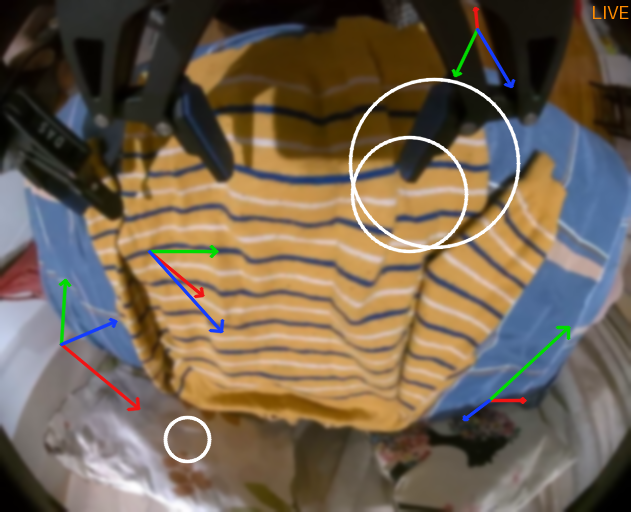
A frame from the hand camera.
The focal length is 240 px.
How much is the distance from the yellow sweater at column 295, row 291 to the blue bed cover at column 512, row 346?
12.4 in

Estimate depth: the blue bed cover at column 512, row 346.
9.3 in

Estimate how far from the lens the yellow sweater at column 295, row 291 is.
8.5 in

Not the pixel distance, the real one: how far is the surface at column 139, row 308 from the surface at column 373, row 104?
12.6 in

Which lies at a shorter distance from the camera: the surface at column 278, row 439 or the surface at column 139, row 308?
The surface at column 139, row 308

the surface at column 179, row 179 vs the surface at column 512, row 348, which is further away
The surface at column 512, row 348

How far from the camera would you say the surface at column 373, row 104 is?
4.8 in

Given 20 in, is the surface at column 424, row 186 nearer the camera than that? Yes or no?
Yes

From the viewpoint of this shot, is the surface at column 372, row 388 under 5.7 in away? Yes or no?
No

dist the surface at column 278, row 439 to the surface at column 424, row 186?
16.8 in

